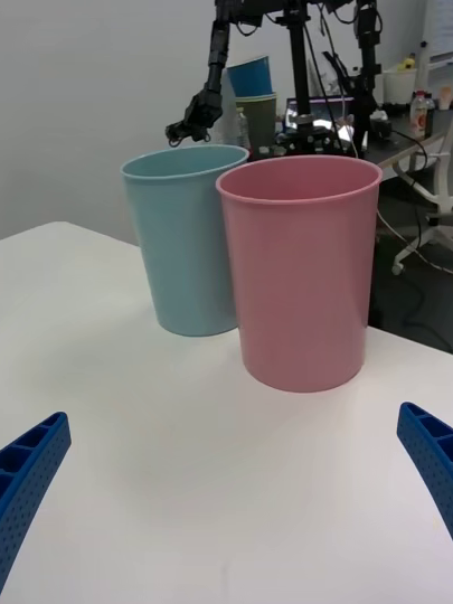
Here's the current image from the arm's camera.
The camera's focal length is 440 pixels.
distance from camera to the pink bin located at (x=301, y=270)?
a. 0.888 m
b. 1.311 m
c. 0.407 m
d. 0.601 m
c

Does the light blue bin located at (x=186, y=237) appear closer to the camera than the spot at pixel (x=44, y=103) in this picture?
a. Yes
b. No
a

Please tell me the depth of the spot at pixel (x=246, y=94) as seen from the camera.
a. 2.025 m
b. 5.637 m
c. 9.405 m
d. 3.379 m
a

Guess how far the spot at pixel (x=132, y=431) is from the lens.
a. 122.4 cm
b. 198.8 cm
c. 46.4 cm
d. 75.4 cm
c

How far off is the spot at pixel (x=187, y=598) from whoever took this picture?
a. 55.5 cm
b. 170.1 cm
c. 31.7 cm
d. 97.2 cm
c

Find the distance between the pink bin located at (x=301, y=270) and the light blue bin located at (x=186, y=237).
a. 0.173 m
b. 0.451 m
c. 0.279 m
a

